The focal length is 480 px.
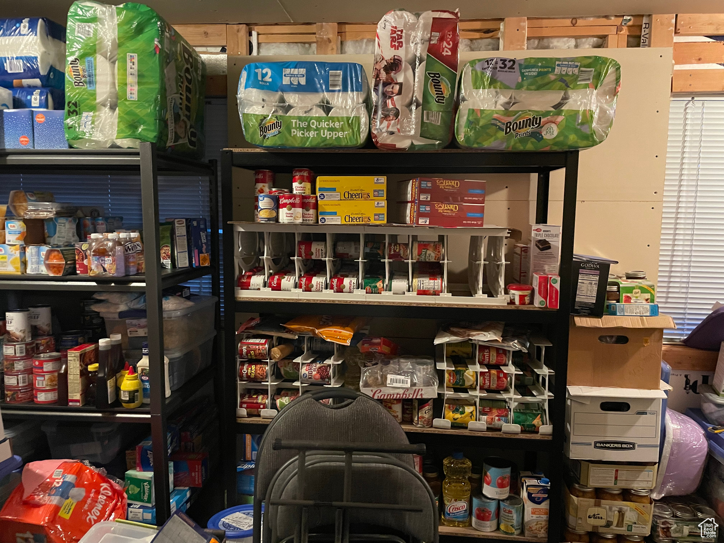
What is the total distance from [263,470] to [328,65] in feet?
5.33

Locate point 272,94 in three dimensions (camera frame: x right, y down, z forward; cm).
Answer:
(-39, -76, 209)

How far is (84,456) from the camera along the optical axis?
7.77 feet

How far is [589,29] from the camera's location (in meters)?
2.62

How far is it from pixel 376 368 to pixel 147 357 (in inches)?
40.7

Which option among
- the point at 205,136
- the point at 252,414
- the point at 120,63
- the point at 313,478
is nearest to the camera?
the point at 313,478

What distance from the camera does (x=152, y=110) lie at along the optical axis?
2.00 meters

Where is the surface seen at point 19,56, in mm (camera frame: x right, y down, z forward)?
(-1504, -944, 2127)

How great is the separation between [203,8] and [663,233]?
117 inches

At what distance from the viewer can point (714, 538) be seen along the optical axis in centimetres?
237

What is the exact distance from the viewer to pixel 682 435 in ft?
8.17

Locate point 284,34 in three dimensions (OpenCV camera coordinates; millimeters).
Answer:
(-448, -1370, 2791)

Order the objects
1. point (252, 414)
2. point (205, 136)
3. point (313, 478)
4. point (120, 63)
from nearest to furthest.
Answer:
1. point (313, 478)
2. point (120, 63)
3. point (252, 414)
4. point (205, 136)

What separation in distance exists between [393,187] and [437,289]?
756mm

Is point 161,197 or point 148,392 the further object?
point 161,197

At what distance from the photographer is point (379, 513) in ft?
5.35

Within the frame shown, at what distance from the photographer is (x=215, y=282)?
2721 millimetres

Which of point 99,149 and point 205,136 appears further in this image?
point 205,136

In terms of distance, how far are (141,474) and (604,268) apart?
2.31m

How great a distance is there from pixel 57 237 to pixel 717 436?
341cm

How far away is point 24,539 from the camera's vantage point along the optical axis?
1.89 m

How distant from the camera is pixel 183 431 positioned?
2.55 metres

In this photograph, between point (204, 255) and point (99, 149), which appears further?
point (204, 255)
